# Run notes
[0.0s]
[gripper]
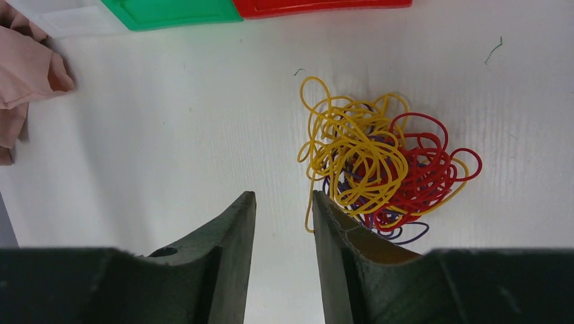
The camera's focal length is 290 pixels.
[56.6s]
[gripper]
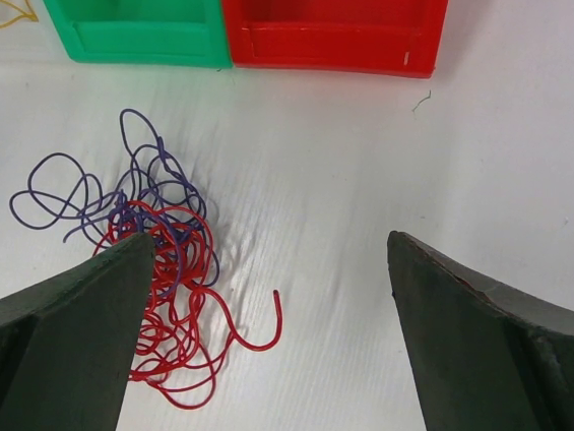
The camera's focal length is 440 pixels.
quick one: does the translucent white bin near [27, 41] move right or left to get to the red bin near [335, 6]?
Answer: right
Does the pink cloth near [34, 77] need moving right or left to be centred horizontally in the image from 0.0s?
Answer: right
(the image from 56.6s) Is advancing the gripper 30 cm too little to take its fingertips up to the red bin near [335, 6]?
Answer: no
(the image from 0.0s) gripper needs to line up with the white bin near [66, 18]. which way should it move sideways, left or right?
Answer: left
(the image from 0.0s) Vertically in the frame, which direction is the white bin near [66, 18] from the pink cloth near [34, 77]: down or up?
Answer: up
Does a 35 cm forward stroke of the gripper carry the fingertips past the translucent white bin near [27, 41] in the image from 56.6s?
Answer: yes
